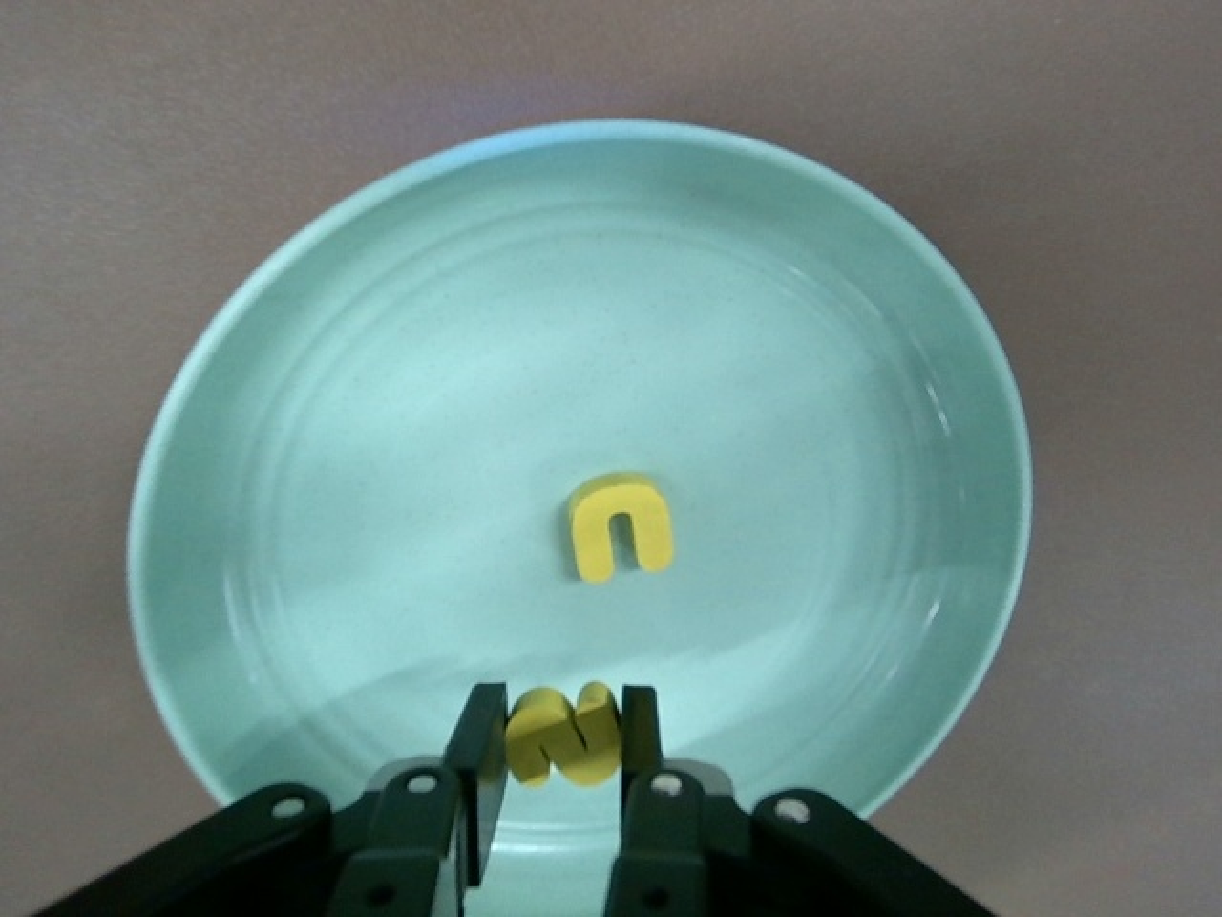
What's the minimum gripper opening that fits around the green plate located at column 382, row 383? Round it. 0.18 m.
The round mint-green plate located at column 917, row 342 to the green plate located at column 382, row 383, how far? Round it. 0.12 m.
